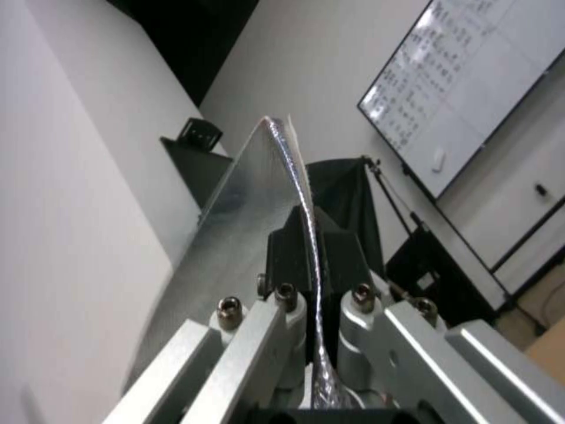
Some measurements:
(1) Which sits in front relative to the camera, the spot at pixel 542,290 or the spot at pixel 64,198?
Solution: Closer: the spot at pixel 64,198
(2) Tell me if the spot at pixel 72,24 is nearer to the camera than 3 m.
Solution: Yes
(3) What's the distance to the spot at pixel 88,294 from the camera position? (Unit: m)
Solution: 1.1 m.
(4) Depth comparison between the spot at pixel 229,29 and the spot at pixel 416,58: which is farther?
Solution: I think the spot at pixel 229,29.
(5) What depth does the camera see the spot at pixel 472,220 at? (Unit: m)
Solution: Close to 2.3 m.
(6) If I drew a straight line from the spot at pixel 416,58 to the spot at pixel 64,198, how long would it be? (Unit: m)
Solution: They're about 2.3 m apart.
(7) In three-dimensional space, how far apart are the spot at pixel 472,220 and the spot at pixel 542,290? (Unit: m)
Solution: Best guess: 0.6 m.
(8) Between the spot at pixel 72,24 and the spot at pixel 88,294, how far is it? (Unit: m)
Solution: Close to 1.1 m.
